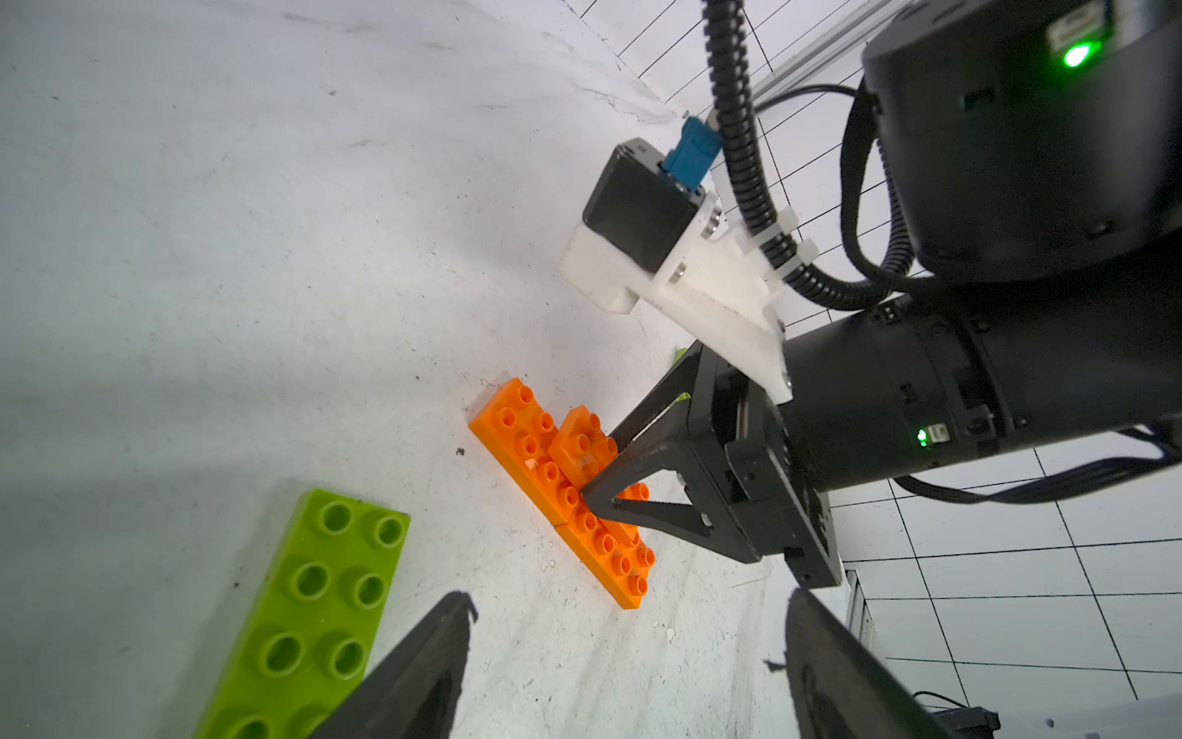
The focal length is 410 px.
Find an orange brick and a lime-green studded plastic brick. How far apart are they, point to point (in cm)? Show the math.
Orange brick: pixel (511, 427), depth ≈ 18.3 cm
Lime-green studded plastic brick: pixel (305, 640), depth ≈ 11.0 cm
Offset in the image plane ≈ 5.8 cm
Depth offset = 18.3 − 11.0 = 7.3 cm
Distance = √(offset in the image plane² + depth offset²) = √(5.8² + 7.3²) = 9.3 cm
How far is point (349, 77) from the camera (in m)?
0.19
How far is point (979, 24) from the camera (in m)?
0.09
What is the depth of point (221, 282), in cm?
12.7
